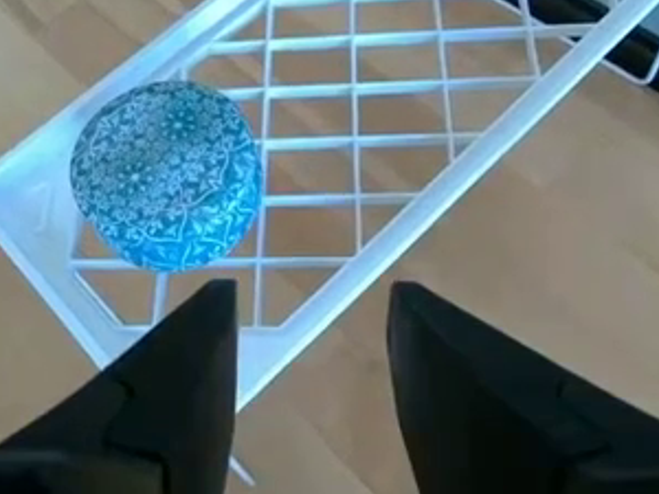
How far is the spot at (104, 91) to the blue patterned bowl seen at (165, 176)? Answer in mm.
About 77 mm
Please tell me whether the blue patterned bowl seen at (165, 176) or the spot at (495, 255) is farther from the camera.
The spot at (495, 255)
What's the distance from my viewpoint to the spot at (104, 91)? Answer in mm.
About 277 mm
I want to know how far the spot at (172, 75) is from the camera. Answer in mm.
About 292 mm
